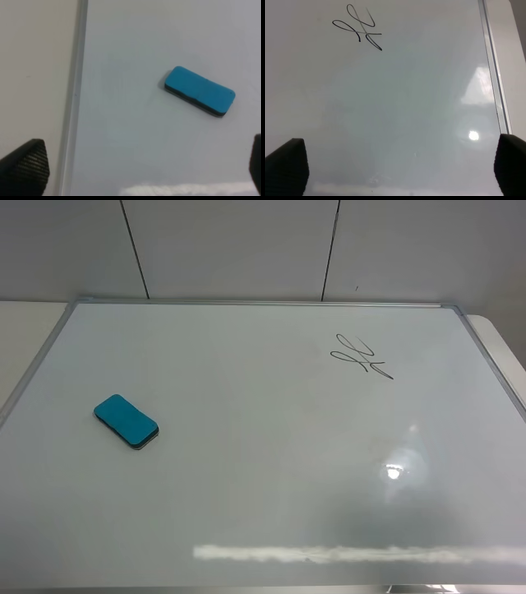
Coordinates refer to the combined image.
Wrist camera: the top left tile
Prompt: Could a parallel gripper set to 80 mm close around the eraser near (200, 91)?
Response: yes

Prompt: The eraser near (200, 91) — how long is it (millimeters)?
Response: 106 mm

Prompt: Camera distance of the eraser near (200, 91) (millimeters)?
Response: 323 mm

